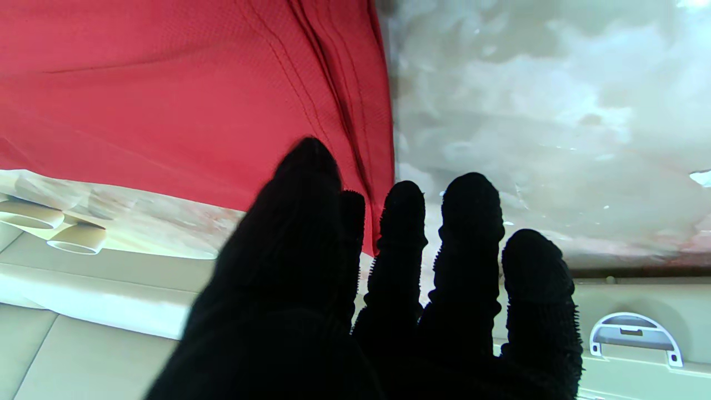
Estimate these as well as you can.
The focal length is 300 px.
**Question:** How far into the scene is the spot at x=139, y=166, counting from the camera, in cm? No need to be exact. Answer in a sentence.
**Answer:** From where the picture was taken, the spot at x=139, y=166 is about 29 centimetres away.

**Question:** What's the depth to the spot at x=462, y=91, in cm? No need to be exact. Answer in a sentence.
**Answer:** The spot at x=462, y=91 is at a depth of 13 centimetres.

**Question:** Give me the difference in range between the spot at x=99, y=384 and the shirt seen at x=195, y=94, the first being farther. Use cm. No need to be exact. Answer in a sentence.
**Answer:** Measured from the camera, the spot at x=99, y=384 sits behind the shirt seen at x=195, y=94 by 31 centimetres.

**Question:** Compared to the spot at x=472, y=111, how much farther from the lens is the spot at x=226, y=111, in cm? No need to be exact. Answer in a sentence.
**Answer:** Along the optical axis, the spot at x=226, y=111 is offset behind the spot at x=472, y=111 by 5 centimetres.

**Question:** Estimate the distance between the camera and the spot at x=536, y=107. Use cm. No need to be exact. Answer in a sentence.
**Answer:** Seen from the camera, the spot at x=536, y=107 lies at a depth of 13 centimetres.

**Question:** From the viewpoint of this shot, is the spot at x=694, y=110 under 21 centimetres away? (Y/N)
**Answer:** Y

